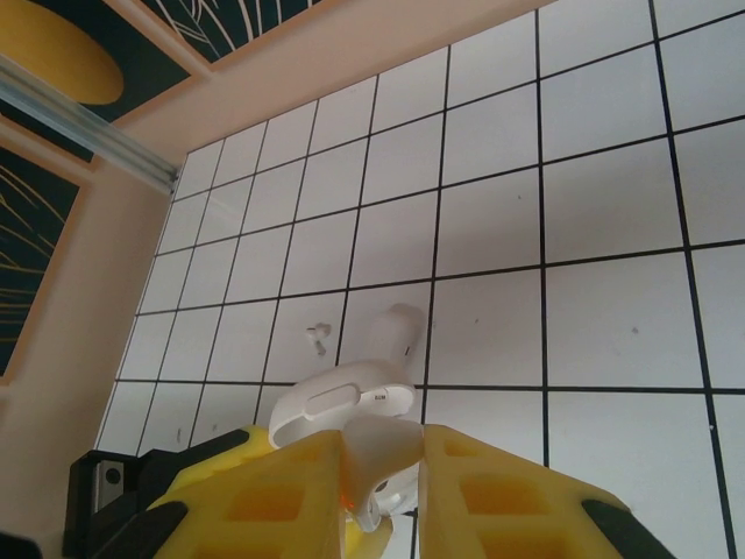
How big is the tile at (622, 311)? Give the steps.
True size ≈ 9.4 cm
Edge pixels: (621, 260), (625, 386)
Size in pixels = √((625 − 621)² + (386 − 260)²) = 126 px
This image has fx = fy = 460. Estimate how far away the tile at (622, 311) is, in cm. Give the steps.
Distance from the camera = focal length × true size / size in pixels = 460 × 9.4 / 126 = 34.3 cm
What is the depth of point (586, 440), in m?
0.314
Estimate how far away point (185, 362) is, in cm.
59.2
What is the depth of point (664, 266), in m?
0.327
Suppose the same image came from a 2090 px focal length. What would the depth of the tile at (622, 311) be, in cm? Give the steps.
Distance from the camera = focal length × true size / size in pixels = 2090 × 9.4 / 126 = 155.9 cm
